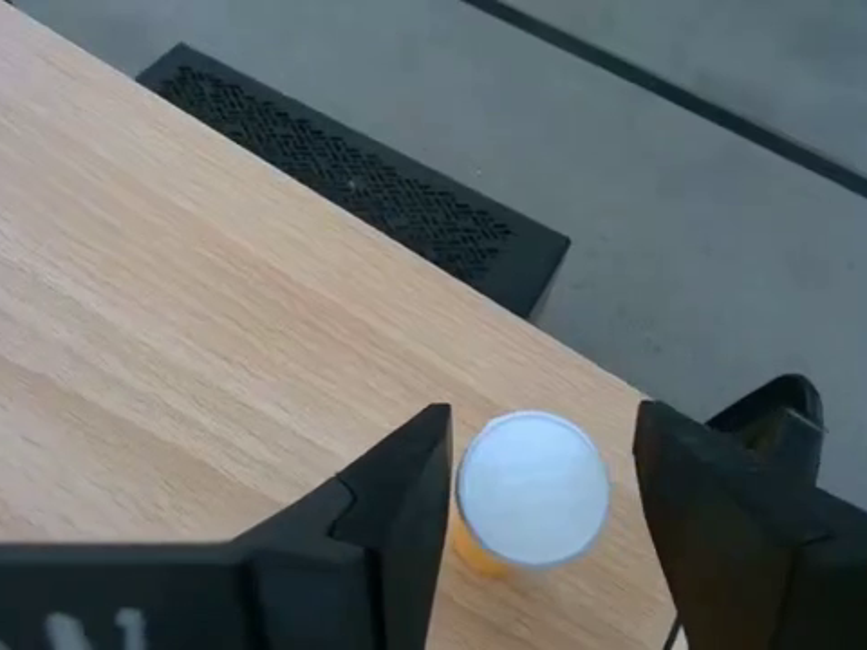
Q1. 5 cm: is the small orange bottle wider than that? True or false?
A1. False.

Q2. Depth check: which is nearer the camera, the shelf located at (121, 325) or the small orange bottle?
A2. small orange bottle

